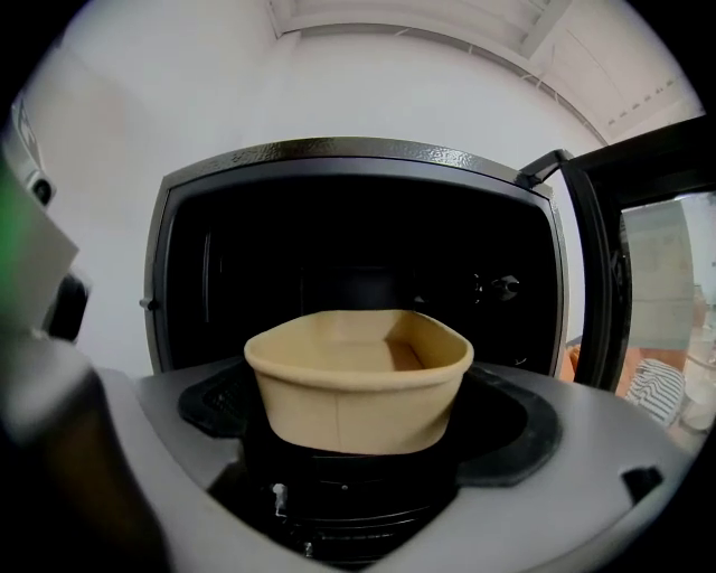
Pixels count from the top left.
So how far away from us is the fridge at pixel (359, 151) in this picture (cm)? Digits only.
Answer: 9.6
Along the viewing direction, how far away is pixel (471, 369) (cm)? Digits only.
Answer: 7.1
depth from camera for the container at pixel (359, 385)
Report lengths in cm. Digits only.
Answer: 5.5
